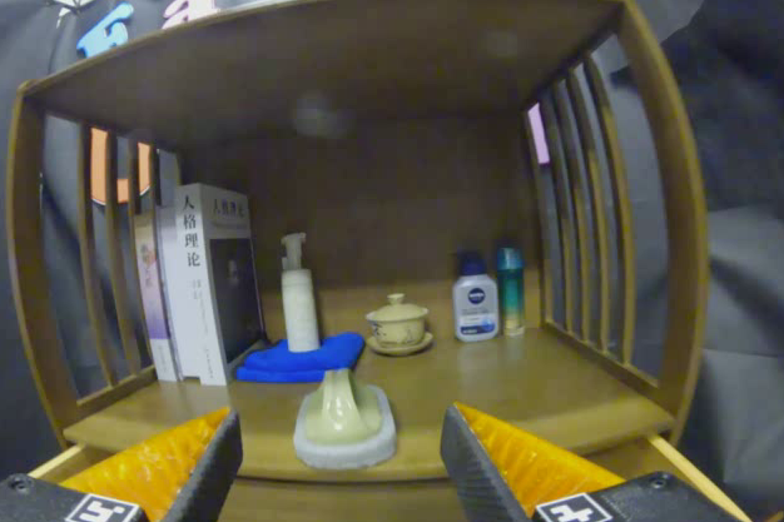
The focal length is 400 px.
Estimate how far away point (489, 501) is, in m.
0.084
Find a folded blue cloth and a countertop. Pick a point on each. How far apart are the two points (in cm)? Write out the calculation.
Folded blue cloth: at (302, 358), depth ≈ 46.9 cm
Countertop: at (537, 387), depth ≈ 34.6 cm
Difference in the image plane ≈ 24.2 cm
Depth difference = 46.9 − 34.6 = 12.3 cm
Straight-line distance = √(difference in the image plane² + depth difference²) = √(24.2² + 12.3²) = 27.1 cm
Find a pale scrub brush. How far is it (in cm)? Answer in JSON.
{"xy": [345, 422], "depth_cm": 25.8}
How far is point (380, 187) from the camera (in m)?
0.569
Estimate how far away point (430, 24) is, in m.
0.282
